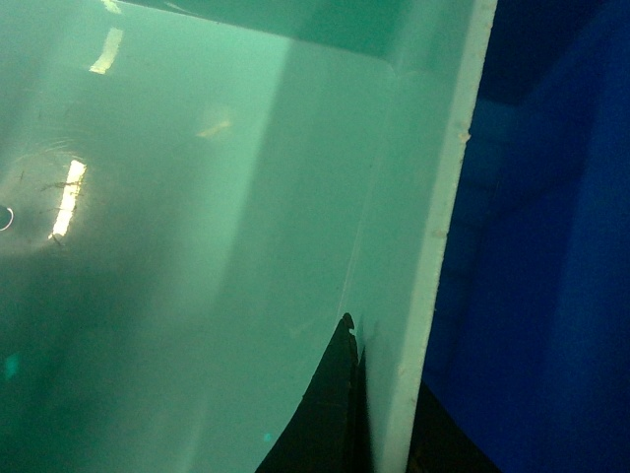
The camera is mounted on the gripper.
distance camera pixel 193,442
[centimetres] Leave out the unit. 15.5
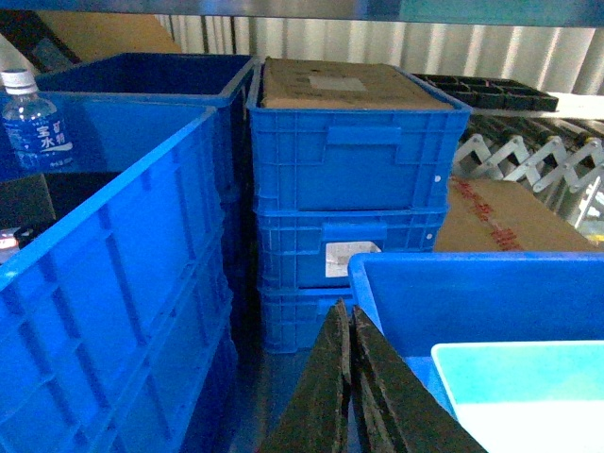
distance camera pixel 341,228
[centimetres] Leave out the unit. 59.4
